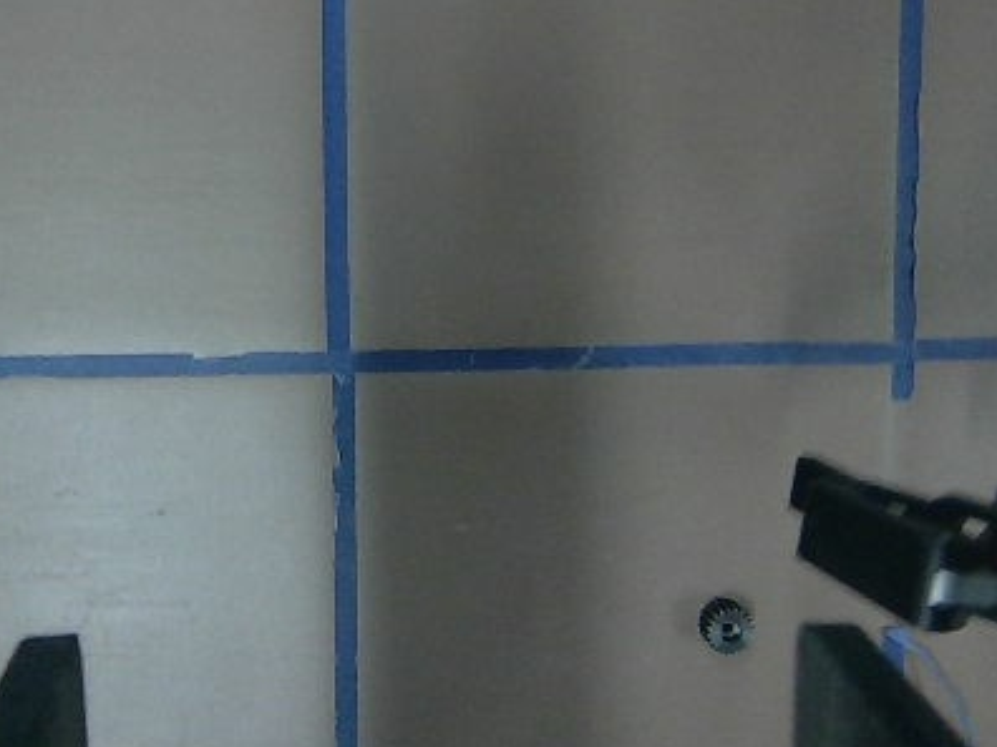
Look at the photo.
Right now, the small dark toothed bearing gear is 39.5 centimetres from the gripper tips.
